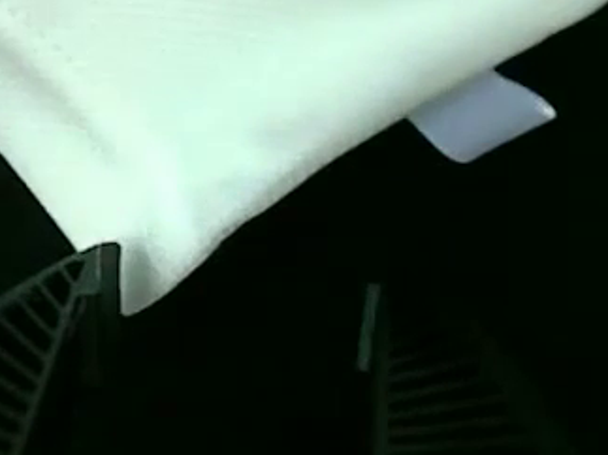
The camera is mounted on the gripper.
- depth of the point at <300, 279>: 17 centimetres
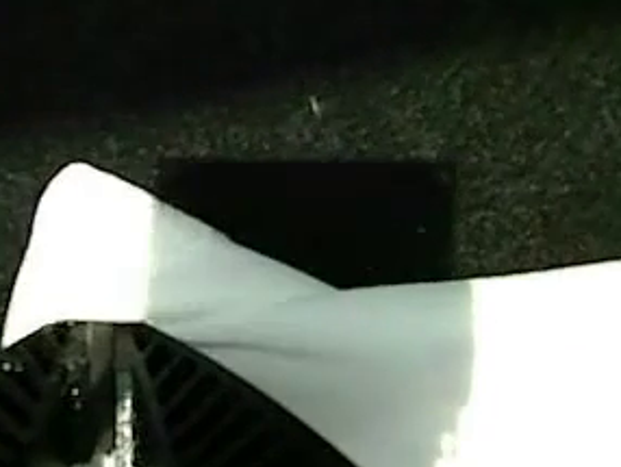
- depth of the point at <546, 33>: 13 centimetres
